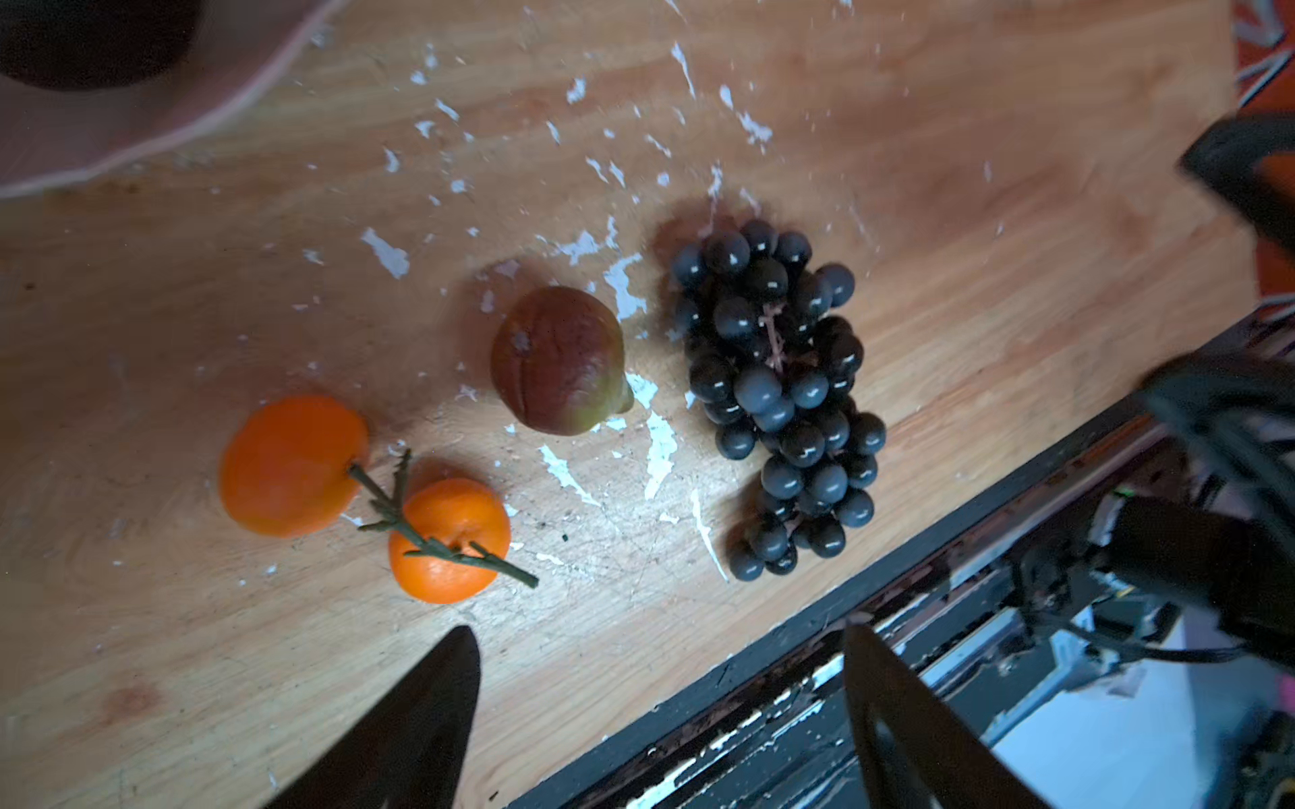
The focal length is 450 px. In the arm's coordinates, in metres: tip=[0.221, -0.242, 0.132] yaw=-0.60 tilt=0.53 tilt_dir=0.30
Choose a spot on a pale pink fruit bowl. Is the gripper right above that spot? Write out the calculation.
Pale pink fruit bowl: pixel (240, 57)
Going straight down, the gripper lands at: (565, 494)
Gap right in the image ≈ -0.093 m
Gap up in the image ≈ 0.133 m
Image right, in the arm's axes = (cos(yaw), sin(yaw)) = (cos(-0.60), sin(-0.60)) = (0.825, -0.565)
Image up, in the arm's axes = (-sin(yaw), cos(yaw)) = (0.565, 0.825)
Move = gap right × image right + gap up × image up = -0.093 × (0.825, -0.565) + 0.133 × (0.565, 0.825) = (-0.002, 0.162) m
Goal = tip + move = (0.221, -0.242) + (-0.002, 0.162) = (0.219, -0.080) m
Distance to move = √((-0.002)² + 0.162²) = 0.162 m
Lined up (within 0.02 m)? 0.162 ≥ 0.02, so no
